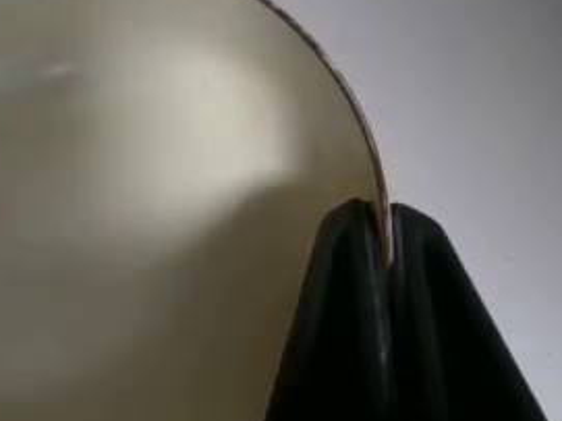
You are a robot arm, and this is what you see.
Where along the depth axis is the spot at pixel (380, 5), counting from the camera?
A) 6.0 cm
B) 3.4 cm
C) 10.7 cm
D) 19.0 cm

D

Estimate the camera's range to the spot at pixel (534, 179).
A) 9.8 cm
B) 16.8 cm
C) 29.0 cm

B

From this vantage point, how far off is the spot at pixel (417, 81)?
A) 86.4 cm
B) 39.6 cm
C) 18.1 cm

C

